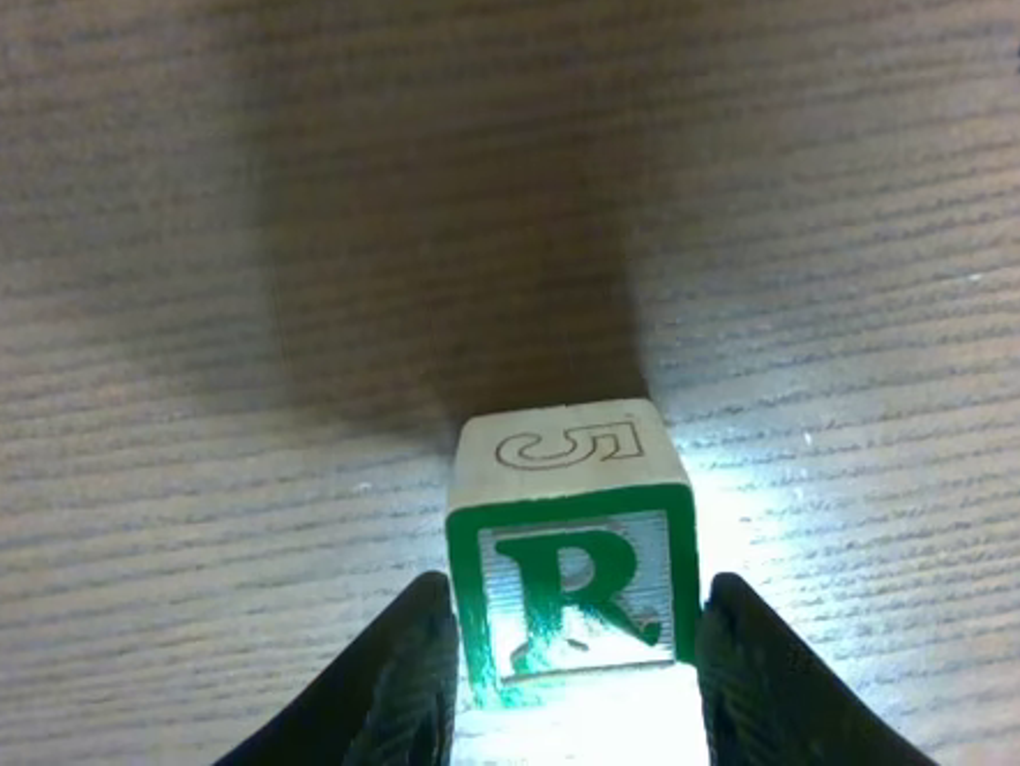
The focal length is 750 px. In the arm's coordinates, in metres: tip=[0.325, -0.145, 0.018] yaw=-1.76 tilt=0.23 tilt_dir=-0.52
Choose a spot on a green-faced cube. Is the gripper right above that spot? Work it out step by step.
Green-faced cube: at (573, 550)
Going straight down, the gripper lands at: (563, 616)
Gap right in the picture ≈ 0.001 m
Gap up in the picture ≈ 0.010 m
Picture right, in the arm's axes = (cos(yaw), sin(yaw)) = (cos(-1.76), sin(-1.76)) = (-0.188, -0.982)
Picture up, in the arm's axes = (-sin(yaw), cos(yaw)) = (0.982, -0.188)
Move = gap right × picture right + gap up × picture up = 0.001 × (-0.188, -0.982) + 0.010 × (0.982, -0.188) = (0.010, -0.003) m
Target = tip + move = (0.325, -0.145) + (0.010, -0.003) = (0.335, -0.148) m
Distance to move = √(0.010² + (-0.003)²) = 0.010 m
Lined up (within 0.02 m)? 0.010 < 0.02, so yes
